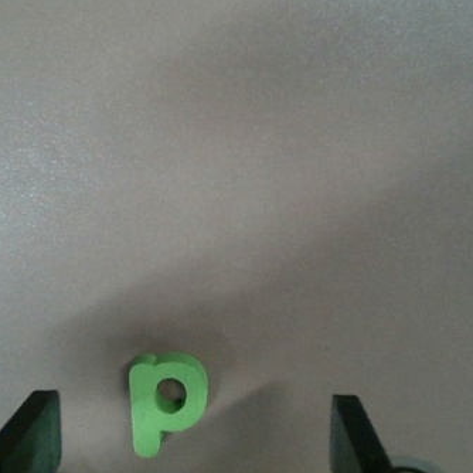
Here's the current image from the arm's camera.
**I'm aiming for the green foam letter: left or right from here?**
left

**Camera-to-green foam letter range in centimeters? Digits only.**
17.6

